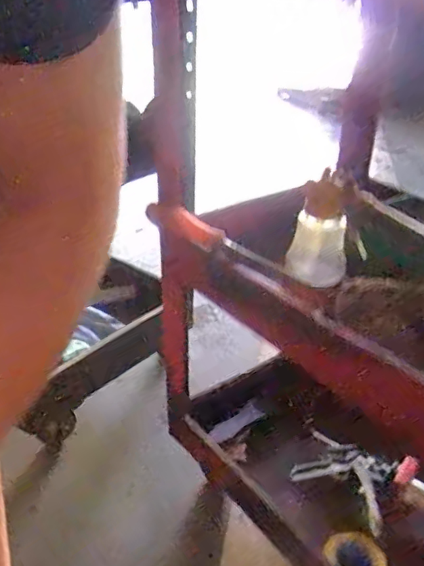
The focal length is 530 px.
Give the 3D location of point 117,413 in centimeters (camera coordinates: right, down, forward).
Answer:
(-15.8, 22.0, 87.1)

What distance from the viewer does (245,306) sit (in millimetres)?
529

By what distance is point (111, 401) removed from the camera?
882mm

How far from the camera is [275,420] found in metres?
0.763

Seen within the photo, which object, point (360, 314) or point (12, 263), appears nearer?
point (12, 263)

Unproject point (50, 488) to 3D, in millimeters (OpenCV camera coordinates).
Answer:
(-261, 332, 828)

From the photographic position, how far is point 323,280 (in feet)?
1.736

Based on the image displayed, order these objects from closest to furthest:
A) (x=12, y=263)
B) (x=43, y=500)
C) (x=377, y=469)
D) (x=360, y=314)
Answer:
1. (x=12, y=263)
2. (x=360, y=314)
3. (x=377, y=469)
4. (x=43, y=500)

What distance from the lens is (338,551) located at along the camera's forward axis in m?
0.580

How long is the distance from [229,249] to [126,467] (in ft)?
1.538

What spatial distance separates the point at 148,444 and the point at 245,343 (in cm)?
29.7

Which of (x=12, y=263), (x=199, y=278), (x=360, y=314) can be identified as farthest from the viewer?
(x=199, y=278)

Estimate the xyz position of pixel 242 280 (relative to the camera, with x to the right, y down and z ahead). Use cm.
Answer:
(3.0, -0.2, 51.9)

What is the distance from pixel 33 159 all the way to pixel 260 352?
714mm

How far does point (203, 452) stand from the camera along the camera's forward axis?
70.0cm

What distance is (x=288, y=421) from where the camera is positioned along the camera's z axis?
75.3 cm

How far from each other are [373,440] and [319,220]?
0.311m

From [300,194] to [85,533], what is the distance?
0.605m

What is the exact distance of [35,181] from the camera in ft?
1.220

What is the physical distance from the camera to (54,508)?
32.09 inches

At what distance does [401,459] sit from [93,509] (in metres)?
0.470

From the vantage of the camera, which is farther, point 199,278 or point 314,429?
point 314,429
